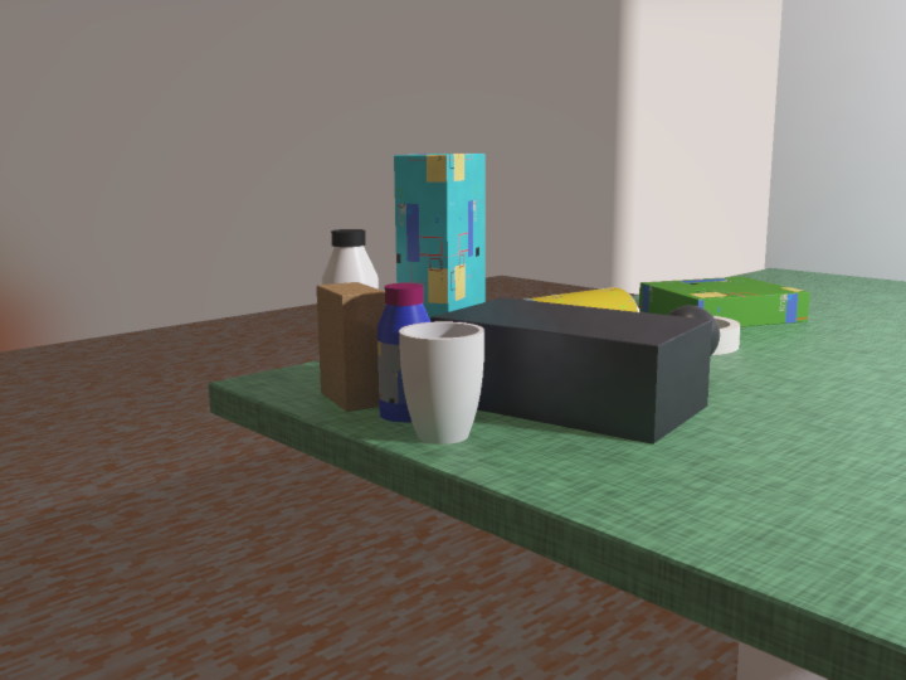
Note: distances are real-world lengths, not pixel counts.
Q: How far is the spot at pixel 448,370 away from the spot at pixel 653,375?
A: about 14.4 cm
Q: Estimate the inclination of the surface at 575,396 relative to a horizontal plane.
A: about 90°
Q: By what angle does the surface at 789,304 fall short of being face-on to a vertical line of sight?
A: about 90°
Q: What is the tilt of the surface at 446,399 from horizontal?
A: about 81°
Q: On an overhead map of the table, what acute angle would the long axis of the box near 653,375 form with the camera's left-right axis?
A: about 35°
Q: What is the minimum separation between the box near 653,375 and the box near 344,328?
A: about 3.6 cm
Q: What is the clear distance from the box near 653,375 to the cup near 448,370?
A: about 3.7 cm
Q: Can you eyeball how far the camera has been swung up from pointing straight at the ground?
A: about 77°
